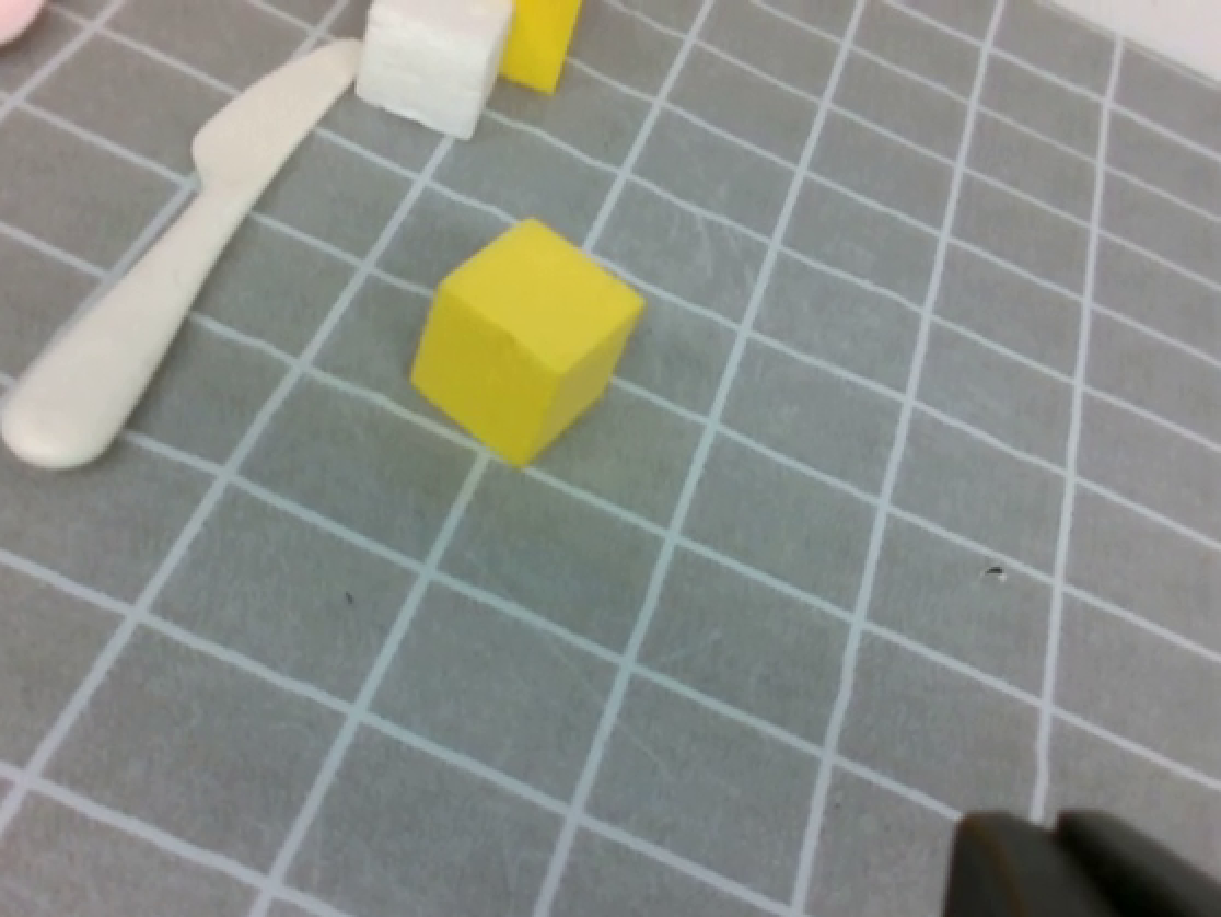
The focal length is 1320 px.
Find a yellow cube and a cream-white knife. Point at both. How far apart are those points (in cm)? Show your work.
Yellow cube: at (528, 329), depth ≈ 29.1 cm
Cream-white knife: at (71, 405), depth ≈ 27.9 cm
Gap across the image ≈ 9.7 cm
Depth gap = 29.1 - 27.9 = 1.2 cm
Distance = sqrt(gap across the image^2 + depth gap^2) = sqrt(9.7^2 + 1.2^2) = 9.8 cm
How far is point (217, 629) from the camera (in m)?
0.270
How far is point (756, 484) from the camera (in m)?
0.332
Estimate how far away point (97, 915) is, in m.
0.234
